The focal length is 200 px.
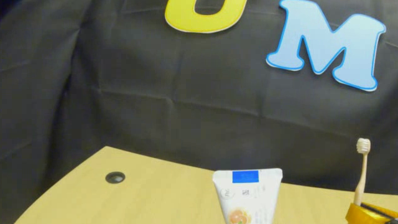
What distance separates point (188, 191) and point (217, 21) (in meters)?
0.677

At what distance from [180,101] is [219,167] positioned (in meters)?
0.326

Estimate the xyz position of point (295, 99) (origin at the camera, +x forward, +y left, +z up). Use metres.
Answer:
(0.637, -0.331, 0.058)

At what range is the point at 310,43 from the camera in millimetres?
593

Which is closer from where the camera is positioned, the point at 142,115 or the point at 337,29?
the point at 337,29

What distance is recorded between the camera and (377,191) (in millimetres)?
552

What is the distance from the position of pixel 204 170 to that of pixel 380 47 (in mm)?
866

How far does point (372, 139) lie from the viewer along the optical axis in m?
0.552

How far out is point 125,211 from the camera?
1.354 feet

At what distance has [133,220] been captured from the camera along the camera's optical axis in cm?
38.7

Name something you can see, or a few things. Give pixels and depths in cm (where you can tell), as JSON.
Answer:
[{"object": "toothbrush", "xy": [357, 187]}, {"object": "white toothpaste tube", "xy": [246, 211], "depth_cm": 9.7}]

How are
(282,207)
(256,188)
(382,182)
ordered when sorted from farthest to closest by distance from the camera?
(382,182) → (282,207) → (256,188)

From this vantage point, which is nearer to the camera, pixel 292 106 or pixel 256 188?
pixel 256 188

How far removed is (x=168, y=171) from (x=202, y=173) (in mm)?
114

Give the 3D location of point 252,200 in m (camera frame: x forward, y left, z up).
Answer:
(0.099, -0.028, -0.056)

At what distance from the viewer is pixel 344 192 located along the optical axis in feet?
1.729

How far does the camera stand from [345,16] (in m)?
0.536

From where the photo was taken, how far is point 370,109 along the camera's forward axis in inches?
21.51
